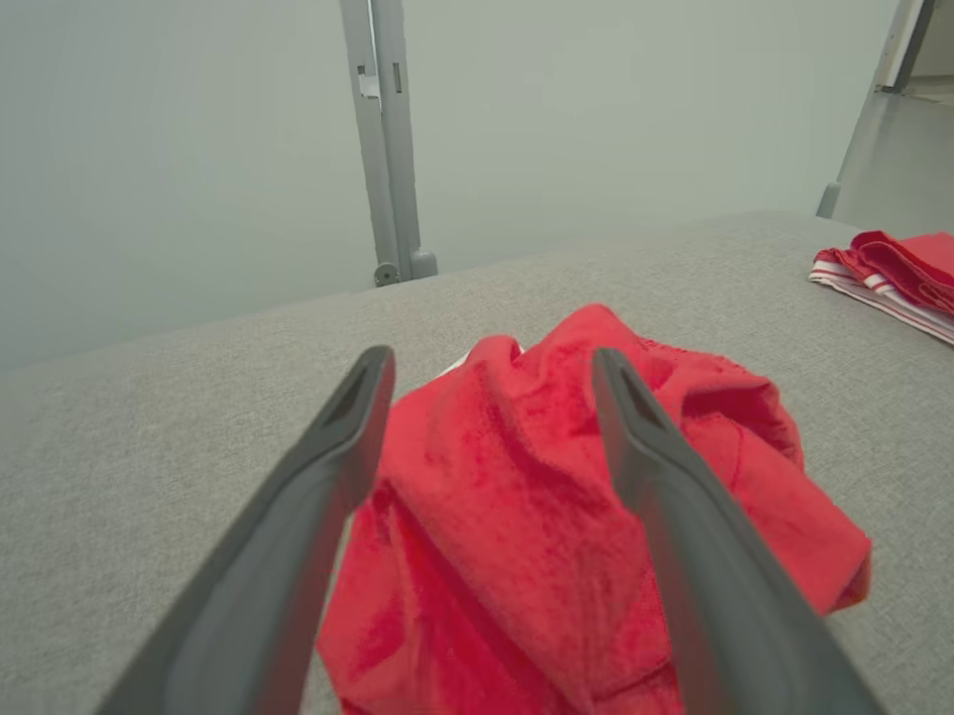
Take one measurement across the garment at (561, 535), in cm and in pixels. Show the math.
Real span ≈ 18.3 cm
Edges: (330, 676), (779, 404)
Span in pixels = √((779 − 330)² + (676 − 404)²) = 525 px
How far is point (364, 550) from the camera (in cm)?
19.7
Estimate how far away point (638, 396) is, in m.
0.089
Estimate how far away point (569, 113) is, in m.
0.754
